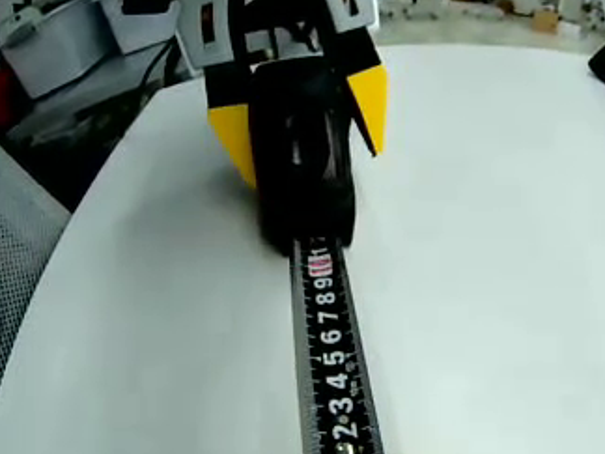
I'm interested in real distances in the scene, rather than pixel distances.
From the spot at pixel (x=165, y=150), how far is the spot at pixel (x=378, y=148)?
Answer:
0.220 meters
Which is the closer of the two, the spot at pixel (x=234, y=294) or the spot at pixel (x=165, y=150)?
Answer:
The spot at pixel (x=234, y=294) is in front.
Estimate the distance between the camera and the spot at pixel (x=264, y=426).
Answer:
Its depth is about 0.138 meters.
Who is nearer to the camera, the spot at pixel (x=555, y=391) or the spot at pixel (x=378, y=148)?
Answer:
I'd say the spot at pixel (x=555, y=391).
is the spot at pixel (x=53, y=361) closer than 0.09 meters to the camera
True or false?
Answer:
False.
Does the spot at pixel (x=383, y=453) fall at a range of less than 0.18 meters from the camera? True or false?
Answer:
True.
